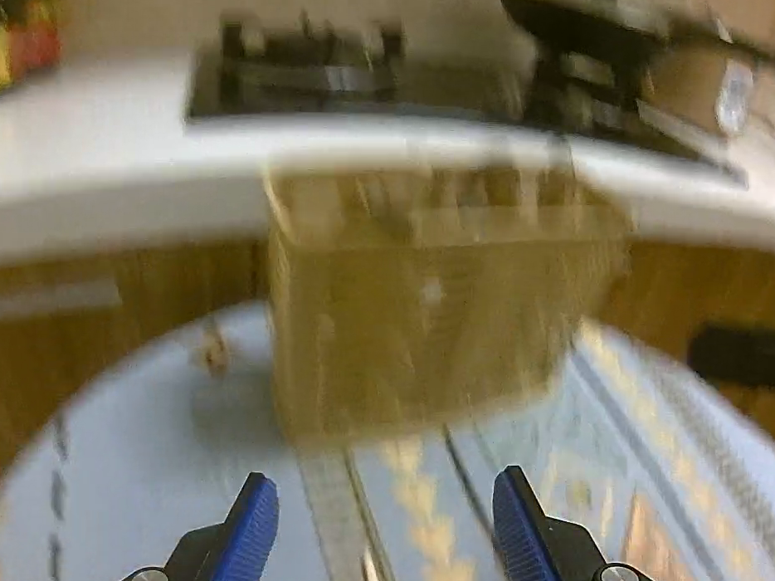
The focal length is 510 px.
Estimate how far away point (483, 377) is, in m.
0.287
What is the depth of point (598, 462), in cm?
30.5
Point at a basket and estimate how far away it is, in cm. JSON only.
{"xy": [431, 295], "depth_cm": 22.7}
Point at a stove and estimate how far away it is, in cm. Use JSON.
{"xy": [306, 70], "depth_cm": 49.1}
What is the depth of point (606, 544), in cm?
26.3
